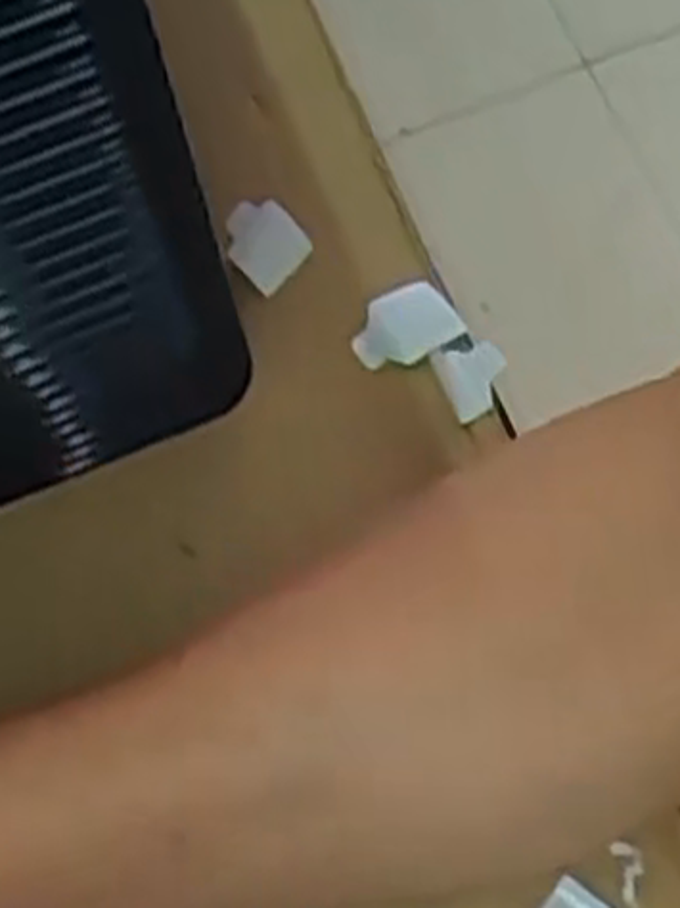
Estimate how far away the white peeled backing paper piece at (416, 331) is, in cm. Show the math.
Edges: (355, 355), (447, 300)
Real span ~ 2.5 cm
Span in the image = sqrt((447 - 355)**2 + (355 - 300)**2) = 107 px
Focal length ~ 1500 px
Depth = focal length * real span / span in the image = 1500 * 2.5 / 107 = 35.0 cm
